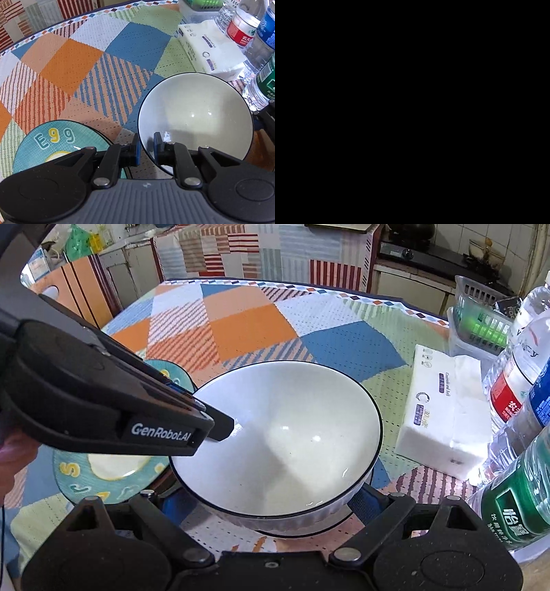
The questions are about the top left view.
[request] Along the viewing direction, how far away is the teal plate at column 61, row 142?
1. 400 mm 2. 727 mm 3. 220 mm
[reply] 3.
[request] Quick one: the surface at column 174, row 11 nearer the lens than the bowl at column 196, row 117?
1. No 2. Yes
[reply] 1.
[request] Depth comparison between the surface at column 248, row 86 and the patterned table at column 71, row 65: which is farther?
1. the patterned table at column 71, row 65 2. the surface at column 248, row 86
[reply] 1.
